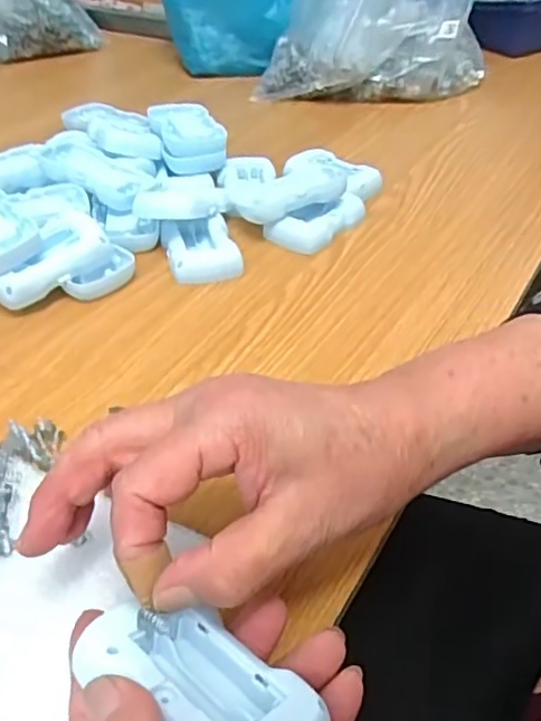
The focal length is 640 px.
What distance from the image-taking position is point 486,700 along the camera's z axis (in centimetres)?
54.6

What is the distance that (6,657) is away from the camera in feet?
0.820

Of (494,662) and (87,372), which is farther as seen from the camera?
(494,662)

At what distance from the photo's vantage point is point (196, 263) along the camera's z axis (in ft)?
1.601

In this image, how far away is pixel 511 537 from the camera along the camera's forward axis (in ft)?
1.846

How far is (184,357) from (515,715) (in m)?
0.429

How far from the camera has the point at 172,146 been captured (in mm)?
587

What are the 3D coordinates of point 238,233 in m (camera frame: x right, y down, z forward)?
(-0.027, -0.104, 0.548)

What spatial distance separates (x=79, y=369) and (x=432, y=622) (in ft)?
1.292

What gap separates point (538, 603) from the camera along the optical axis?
0.556m

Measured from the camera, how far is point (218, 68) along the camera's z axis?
87.1 centimetres

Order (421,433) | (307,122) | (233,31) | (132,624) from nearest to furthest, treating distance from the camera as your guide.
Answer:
(132,624) → (421,433) → (307,122) → (233,31)

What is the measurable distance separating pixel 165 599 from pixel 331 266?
34.0cm

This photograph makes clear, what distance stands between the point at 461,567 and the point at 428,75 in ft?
1.840

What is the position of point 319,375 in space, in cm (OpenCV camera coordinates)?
(3.1, 1.1, 40.8)

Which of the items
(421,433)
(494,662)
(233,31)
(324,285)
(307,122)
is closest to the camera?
(421,433)

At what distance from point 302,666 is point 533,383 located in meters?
0.147

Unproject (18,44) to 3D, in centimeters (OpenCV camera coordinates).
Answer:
(-33.9, -42.0, 90.3)

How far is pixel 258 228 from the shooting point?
0.541 meters

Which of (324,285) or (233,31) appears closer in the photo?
(324,285)

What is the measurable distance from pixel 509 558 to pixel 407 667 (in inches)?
5.35

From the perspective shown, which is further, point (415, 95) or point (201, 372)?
point (415, 95)

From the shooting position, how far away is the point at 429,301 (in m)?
0.479
